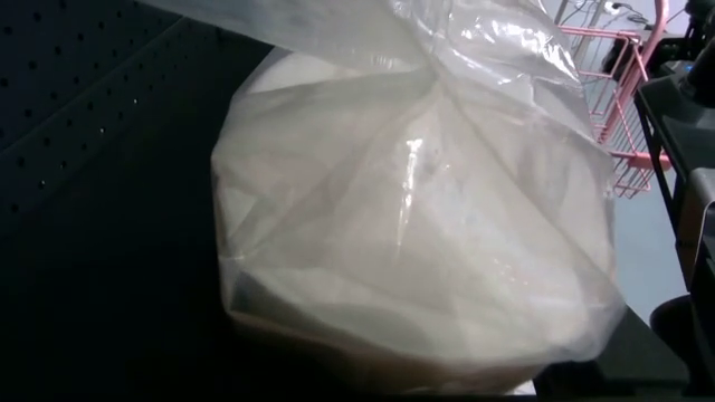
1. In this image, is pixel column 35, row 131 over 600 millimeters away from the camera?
no
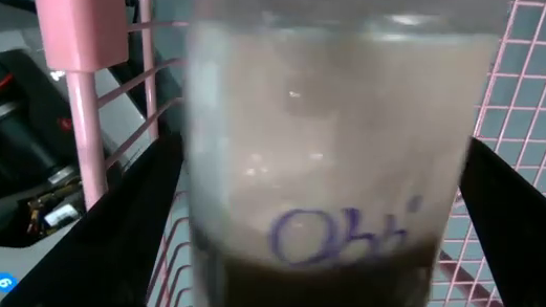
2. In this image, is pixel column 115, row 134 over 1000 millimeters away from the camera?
no
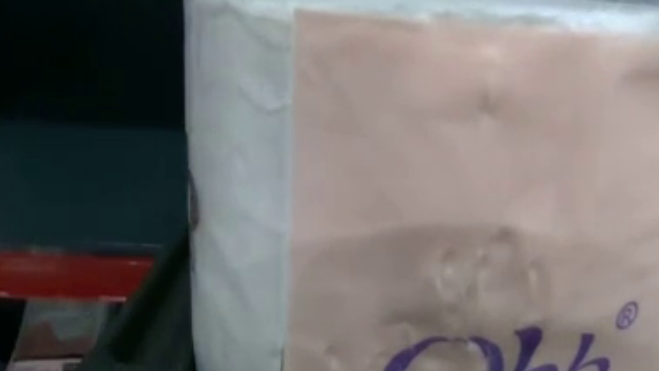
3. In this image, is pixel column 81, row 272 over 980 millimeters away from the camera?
no
